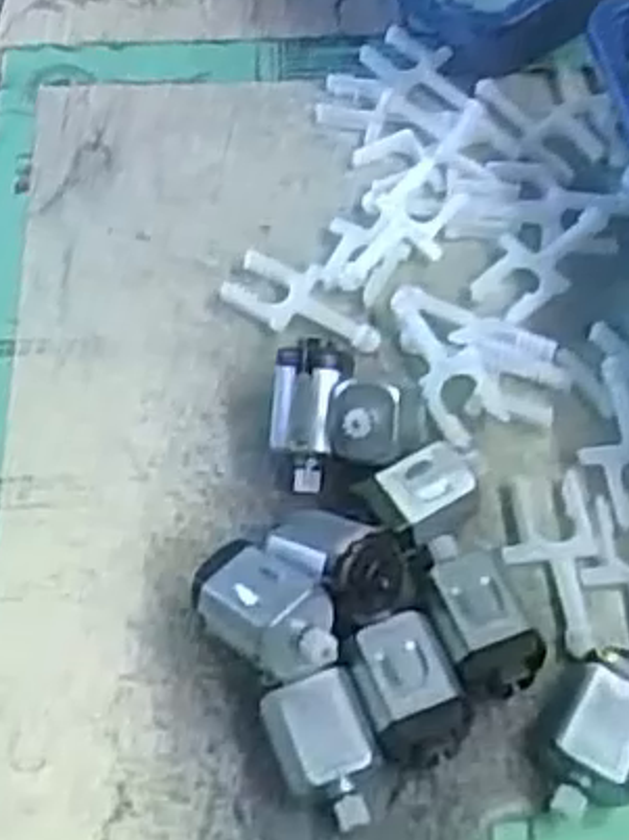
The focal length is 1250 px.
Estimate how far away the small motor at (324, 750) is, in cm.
24.4
